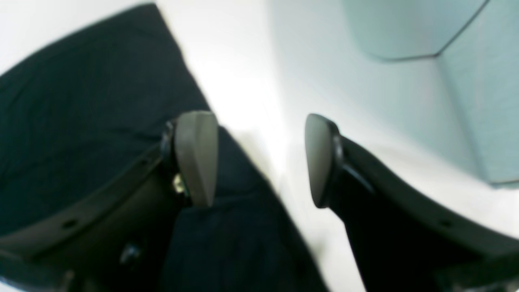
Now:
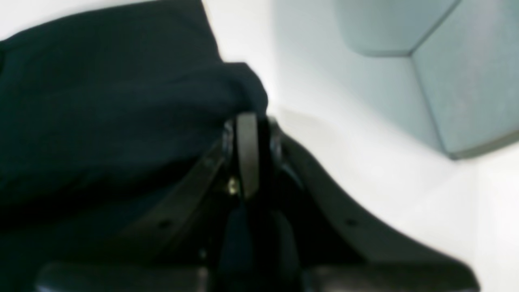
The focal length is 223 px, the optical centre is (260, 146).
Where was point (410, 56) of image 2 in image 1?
[438, 57]
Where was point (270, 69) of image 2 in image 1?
[272, 91]
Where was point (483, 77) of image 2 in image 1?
out of view
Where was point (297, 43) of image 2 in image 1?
[302, 56]
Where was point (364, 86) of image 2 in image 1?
[382, 102]
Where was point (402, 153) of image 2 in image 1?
[432, 182]
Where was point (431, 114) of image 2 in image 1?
[467, 132]
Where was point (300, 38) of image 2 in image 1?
[305, 51]
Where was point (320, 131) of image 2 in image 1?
hidden
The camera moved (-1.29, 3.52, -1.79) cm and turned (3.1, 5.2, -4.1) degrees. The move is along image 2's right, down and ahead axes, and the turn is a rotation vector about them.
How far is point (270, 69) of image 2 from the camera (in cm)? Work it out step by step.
Same point in image 1: (272, 91)
Lens distortion: small
With the camera's turn undone = (272, 91) rotated by (-3.1, -5.2, 4.1) degrees = (255, 104)
Parallax in y = 104 - 69 = 35 px
Pixels from centre = 104 - 146 = -42 px
Depth = (focal length * move down - pixels from centre * move ahead) / parallax = (223 * 3.52 - (-42) * (-1.79)) / 35 = (784.96 - 75.18) / 35 = 709.78 / 35 = 20.3 cm
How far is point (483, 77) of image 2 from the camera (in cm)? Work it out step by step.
Same point in image 1: out of view, so can't triangulate
Depth by eye ≈ 14.0 cm
